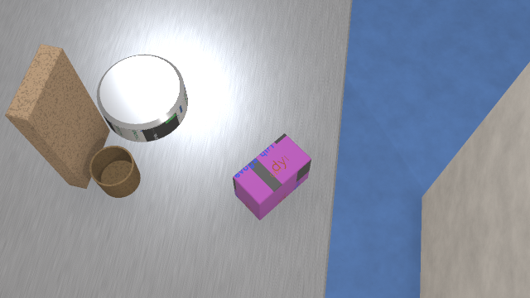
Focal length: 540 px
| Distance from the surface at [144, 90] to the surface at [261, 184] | 15 centimetres |
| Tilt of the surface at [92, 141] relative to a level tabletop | 90 degrees |
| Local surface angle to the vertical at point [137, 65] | 90 degrees |
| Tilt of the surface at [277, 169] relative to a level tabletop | 0 degrees |
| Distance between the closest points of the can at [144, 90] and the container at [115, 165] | 2 centimetres |
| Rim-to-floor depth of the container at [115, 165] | 3 centimetres |
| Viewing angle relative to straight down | 25 degrees |
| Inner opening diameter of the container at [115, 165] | 4 centimetres |
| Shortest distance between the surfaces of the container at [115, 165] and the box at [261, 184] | 9 centimetres |
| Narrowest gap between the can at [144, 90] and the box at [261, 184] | 9 centimetres |
